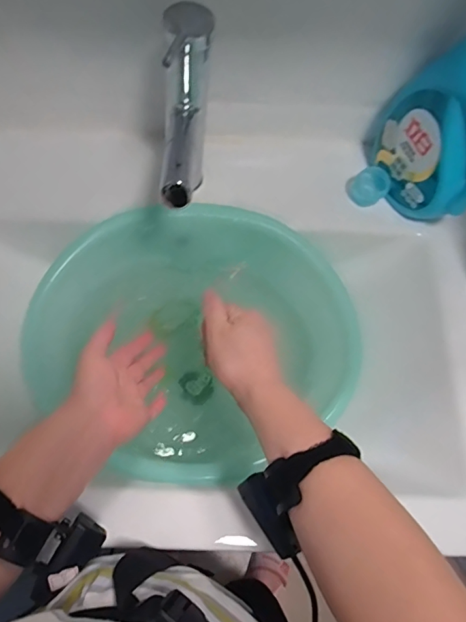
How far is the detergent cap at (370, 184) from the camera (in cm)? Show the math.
Edge pixels: (350, 200), (387, 173)
Real size ≈ 5.7 cm
Size in the image = √((387 − 350)² + (200 − 173)²) = 46 px
Focal length ≈ 460 px
Distance from the camera = focal length × real size ÷ size in the image = 460 × 5.7 ÷ 46 = 57.0 cm
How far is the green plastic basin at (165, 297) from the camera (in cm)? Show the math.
Edge pixels: (21, 344), (362, 344)
Real size ≈ 43.0 cm
Size in the image = 362 − 21 = 341 px
Distance from the camera = focal length × real size ÷ size in the image = 460 × 43.0 ÷ 341 = 58.0 cm
